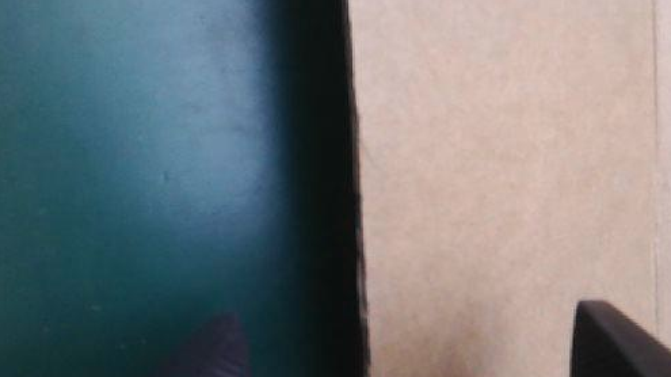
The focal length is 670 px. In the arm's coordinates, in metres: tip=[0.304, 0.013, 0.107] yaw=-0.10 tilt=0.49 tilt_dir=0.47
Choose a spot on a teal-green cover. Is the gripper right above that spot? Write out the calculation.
Teal-green cover: at (138, 133)
Spot straight below the gripper: (377, 330)
Gap right in the picture ≈ -0.040 m
Gap up in the picture ≈ 0.041 m
Picture right, in the arm's axes = (cos(yaw), sin(yaw)) = (cos(-0.10), sin(-0.10)) = (0.995, -0.100)
Picture up, in the arm's axes = (-sin(yaw), cos(yaw)) = (0.100, 0.995)
Move = gap right · picture right + gap up · picture up = -0.040 · (0.995, -0.100) + 0.041 · (0.100, 0.995) = (-0.036, 0.045) m
Goal = tip + move = (0.304, 0.013) + (-0.036, 0.045) = (0.268, 0.058) m
Length of the move = √((-0.036)² + 0.045²) = 0.058 m
Lined up (within 0.02 m)? 0.058 ≥ 0.02, so no
